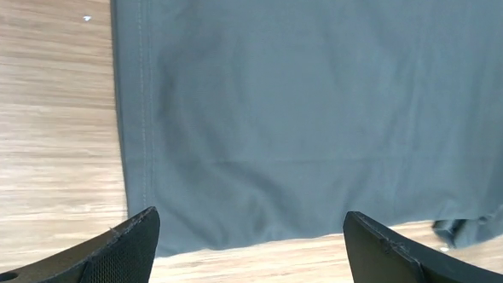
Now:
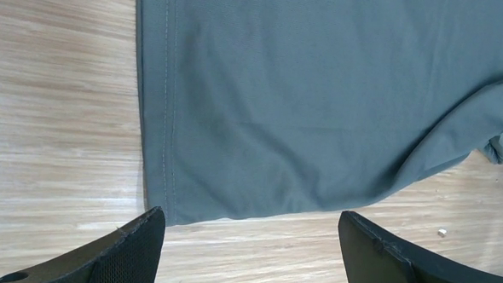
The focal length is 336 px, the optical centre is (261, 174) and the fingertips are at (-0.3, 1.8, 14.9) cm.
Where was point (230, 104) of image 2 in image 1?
[207, 146]
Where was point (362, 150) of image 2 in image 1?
[344, 180]
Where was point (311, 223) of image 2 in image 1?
[306, 252]
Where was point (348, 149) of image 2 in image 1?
[328, 180]
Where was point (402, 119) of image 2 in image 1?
[385, 147]
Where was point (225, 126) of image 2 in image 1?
[203, 166]
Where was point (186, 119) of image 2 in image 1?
[164, 162]
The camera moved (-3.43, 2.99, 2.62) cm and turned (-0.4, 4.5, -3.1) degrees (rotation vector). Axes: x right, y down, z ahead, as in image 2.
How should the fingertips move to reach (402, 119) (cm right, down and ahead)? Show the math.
In image 1: (385, 147)
Lens distortion: small
Without the rotation = (385, 147) rotated by (0.4, -4.5, 3.1) degrees = (357, 151)
Parallax in x = 357 - 402 = -45 px
Pixels from centre = 357 - 261 = 96 px
Depth = (focal length · move right - pixels from centre · move ahead) / parallax = (336 · (-3.43) - 96 · 2.62) / (-45) = (-1152.48 - 251.52) / (-45) = -1404 / (-45) = 31.2 cm
Right of the camera = (x - centre x) · depth / focal length = (402 - 261) · 31.2 / 336 = 13.1 cm
Down from the camera = (y - centre y) · depth / focal length = (119 - 174) · 31.2 / 336 = -5.1 cm
From the fingertips = (right, down, depth) - fingertips = (13.1, -5.1, 31.2) - (-0.3, 1.8, 14.9) = (13.4, -6.9, 16.3) cm
Between the fingers? no
